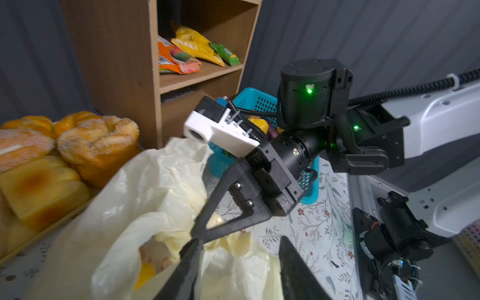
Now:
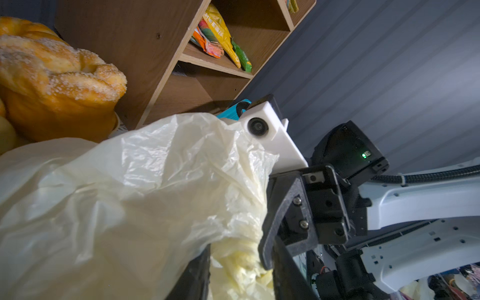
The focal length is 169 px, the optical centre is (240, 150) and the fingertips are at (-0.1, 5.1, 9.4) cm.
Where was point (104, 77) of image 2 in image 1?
[120, 131]
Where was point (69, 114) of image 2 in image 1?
[108, 164]
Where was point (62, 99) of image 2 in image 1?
[101, 157]
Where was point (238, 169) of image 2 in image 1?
[172, 180]
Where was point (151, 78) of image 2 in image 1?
[150, 114]
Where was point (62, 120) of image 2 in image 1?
[106, 169]
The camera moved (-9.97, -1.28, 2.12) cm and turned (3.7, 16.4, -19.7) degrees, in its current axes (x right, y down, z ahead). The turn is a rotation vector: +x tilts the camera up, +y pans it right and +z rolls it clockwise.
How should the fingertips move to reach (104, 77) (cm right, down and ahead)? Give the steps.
Same point in image 1: (120, 131)
Lens distortion: small
With the camera's turn undone = (120, 131) rotated by (-3.7, -16.4, 19.7) degrees = (47, 78)
Shift in x = 47 − 104 = -57 px
Pixels from centre = 47 − 240 = -193 px
Depth = (focal length × move right − pixels from centre × move ahead) ÷ shift = (169 × (-9.97) − (-193) × 2.12) ÷ (-57) = (-1684.93 − (-409.16)) ÷ (-57) = -1275.77 ÷ (-57) = 22.4 cm
Right of the camera ≈ -18.2 cm
Down from the camera ≈ -9.0 cm
Offset = (right, down, depth) − fingertips = (-18.2, -9.0, 22.4) − (-0.1, 5.1, 9.4) = (-18.1, -14.1, 13.0) cm
Between the fingers? no
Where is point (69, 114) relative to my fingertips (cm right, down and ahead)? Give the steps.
Same point in image 1: (108, 164)
Lens distortion: small
With the camera's turn undone = (108, 164) rotated by (-3.7, -16.4, 19.7) degrees = (8, 110)
Shift in x = 8 − 69 = -61 px
Pixels from centre = 8 − 240 = -232 px
Depth = (focal length × move right − pixels from centre × move ahead) ÷ shift = (169 × (-9.97) − (-232) × 2.12) ÷ (-61) = (-1684.93 − (-491.84)) ÷ (-61) = -1193.09 ÷ (-61) = 19.6 cm
Right of the camera ≈ -19.9 cm
Down from the camera ≈ -3.9 cm
Offset = (right, down, depth) − fingertips = (-19.9, -3.9, 19.6) − (-0.1, 5.1, 9.4) = (-19.8, -9.0, 10.2) cm
Between the fingers? no
